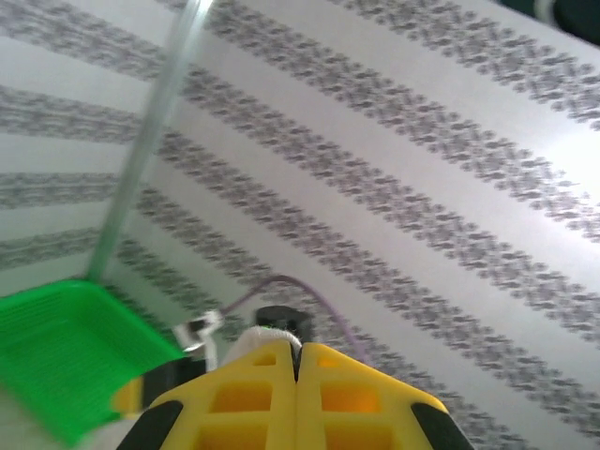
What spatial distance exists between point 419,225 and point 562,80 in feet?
0.95

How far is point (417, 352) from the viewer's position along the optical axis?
660 millimetres

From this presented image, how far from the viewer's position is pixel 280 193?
695 millimetres

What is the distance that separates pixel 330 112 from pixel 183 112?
0.30 m

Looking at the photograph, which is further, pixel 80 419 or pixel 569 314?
pixel 80 419

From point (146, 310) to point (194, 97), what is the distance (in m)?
0.49

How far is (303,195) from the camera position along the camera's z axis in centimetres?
68.1

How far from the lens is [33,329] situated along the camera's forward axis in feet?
2.50

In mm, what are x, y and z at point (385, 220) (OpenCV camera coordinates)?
(159, -13, 639)

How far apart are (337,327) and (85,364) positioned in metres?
0.53

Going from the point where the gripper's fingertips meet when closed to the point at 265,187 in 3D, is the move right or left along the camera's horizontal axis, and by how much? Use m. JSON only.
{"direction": "left", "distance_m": 0.054}

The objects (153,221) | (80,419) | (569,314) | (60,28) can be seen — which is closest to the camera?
(60,28)

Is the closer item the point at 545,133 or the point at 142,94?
the point at 545,133

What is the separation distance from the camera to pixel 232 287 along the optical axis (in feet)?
2.51

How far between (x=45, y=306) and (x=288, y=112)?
646mm

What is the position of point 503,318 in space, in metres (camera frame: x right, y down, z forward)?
(0.347, 0.149, 0.604)

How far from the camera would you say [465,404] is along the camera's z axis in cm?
64.9

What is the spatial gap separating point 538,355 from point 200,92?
76.0cm

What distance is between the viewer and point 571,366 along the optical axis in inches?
23.00

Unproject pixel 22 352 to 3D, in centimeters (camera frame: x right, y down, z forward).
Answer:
(-53.9, 24.6, 72.3)

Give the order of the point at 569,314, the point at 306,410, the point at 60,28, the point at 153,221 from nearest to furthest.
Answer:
the point at 306,410, the point at 60,28, the point at 569,314, the point at 153,221

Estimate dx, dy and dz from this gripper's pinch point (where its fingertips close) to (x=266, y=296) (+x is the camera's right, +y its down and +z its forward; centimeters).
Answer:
(-5.5, 10.4, 64.9)

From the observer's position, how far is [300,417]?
6.0 cm

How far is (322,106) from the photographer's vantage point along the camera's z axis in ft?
2.10

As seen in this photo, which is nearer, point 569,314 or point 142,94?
point 569,314

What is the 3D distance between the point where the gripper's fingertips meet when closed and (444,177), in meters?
0.57

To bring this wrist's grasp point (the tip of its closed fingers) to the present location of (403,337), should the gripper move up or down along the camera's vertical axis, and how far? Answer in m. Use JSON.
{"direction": "down", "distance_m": 0.164}
